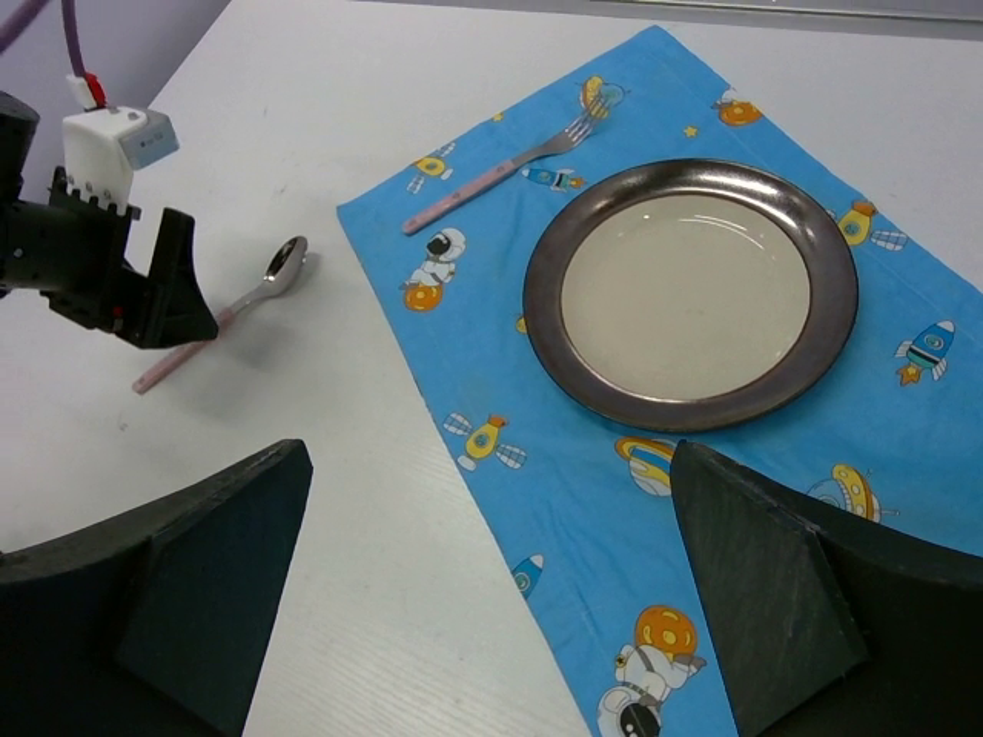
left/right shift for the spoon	0.186 m left.
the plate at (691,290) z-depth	0.437 m.
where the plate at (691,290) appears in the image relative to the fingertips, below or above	Above.
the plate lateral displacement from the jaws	0.147 m right.
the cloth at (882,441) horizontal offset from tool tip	0.243 m right.
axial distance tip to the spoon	0.335 m.
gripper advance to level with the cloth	0.126 m.
